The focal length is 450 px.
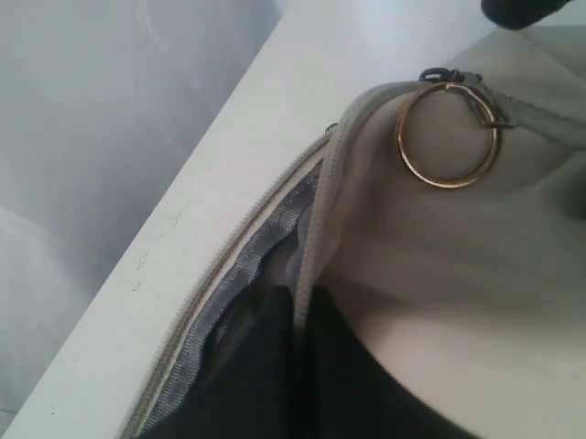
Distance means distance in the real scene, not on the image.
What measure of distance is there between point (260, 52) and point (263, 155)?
193 millimetres

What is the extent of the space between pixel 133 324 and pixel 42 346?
12.0 cm

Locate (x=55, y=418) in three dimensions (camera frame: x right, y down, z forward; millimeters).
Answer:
(-204, 189, 393)

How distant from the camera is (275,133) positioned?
48.5cm

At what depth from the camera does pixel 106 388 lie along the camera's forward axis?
0.388 meters

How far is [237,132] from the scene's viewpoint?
1.690 feet

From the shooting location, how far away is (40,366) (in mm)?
464

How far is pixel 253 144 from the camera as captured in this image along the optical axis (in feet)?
1.613

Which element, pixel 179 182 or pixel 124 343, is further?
pixel 179 182

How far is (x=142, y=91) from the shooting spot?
48.2 cm

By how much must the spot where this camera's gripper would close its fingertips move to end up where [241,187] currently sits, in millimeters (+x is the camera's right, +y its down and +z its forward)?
(-53, -43, 339)

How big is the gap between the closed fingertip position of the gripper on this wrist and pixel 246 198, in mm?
333

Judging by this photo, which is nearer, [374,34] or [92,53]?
[92,53]

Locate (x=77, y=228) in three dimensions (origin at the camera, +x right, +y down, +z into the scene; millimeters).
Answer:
(-216, 29, 458)

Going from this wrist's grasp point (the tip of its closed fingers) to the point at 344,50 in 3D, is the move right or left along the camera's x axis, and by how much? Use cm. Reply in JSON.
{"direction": "right", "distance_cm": 5.9}

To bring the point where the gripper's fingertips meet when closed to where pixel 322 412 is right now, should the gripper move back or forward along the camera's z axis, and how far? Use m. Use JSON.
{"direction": "back", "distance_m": 0.054}

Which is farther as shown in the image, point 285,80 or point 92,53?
point 285,80

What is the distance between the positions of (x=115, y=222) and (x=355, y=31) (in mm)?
350

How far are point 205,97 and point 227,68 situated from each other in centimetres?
5.2

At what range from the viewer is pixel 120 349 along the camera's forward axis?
1.334ft

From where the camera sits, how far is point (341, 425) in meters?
0.061

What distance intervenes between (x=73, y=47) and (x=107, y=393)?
30.5 centimetres

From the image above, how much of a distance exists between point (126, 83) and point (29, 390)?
1.070ft

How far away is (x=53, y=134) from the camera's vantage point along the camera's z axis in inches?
16.28

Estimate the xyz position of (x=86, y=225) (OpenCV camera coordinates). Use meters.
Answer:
(-0.210, 0.027, 0.466)
